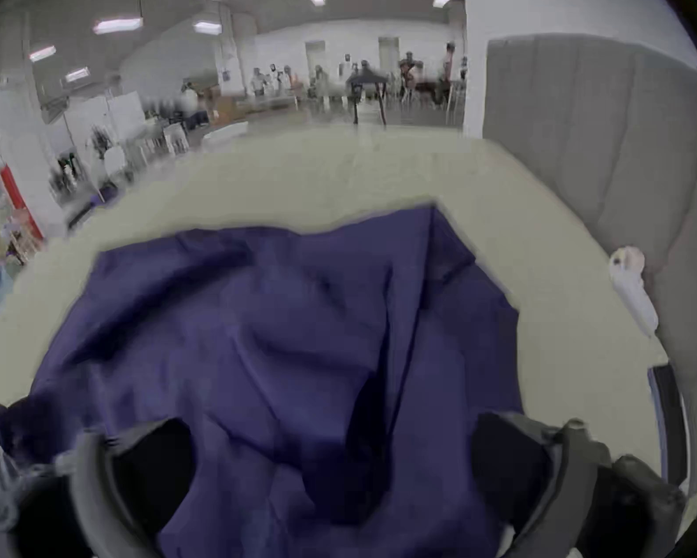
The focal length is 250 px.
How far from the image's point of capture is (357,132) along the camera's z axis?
2.388ft

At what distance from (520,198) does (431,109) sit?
5961 mm

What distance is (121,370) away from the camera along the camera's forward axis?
171 mm

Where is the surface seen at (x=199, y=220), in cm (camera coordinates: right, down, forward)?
(-25.0, -10.3, 37.0)

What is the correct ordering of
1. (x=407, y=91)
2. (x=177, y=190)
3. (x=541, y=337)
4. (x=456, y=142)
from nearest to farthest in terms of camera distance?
1. (x=541, y=337)
2. (x=177, y=190)
3. (x=456, y=142)
4. (x=407, y=91)

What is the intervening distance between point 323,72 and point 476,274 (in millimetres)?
8759

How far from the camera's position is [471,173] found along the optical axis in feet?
1.495

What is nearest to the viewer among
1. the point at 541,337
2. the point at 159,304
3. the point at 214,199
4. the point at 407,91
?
the point at 541,337

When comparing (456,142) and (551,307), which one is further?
(456,142)

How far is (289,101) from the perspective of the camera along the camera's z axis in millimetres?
6265

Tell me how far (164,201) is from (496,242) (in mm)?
665

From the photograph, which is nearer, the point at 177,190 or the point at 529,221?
the point at 529,221

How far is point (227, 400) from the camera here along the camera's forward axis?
158 mm

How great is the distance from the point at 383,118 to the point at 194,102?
747.9 centimetres

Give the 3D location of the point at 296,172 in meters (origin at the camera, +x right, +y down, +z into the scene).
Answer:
(-0.102, -0.219, 0.477)

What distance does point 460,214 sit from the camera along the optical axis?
1.105 ft

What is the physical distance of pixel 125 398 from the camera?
15.1 cm

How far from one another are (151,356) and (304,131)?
2.880 feet

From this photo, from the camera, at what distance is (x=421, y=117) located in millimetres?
3798

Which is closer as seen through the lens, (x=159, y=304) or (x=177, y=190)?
(x=159, y=304)

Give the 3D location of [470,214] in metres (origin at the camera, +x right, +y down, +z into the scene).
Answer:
(0.180, -0.097, 0.338)

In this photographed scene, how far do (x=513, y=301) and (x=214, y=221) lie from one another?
1.402 ft

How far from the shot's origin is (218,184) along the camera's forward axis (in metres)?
0.484
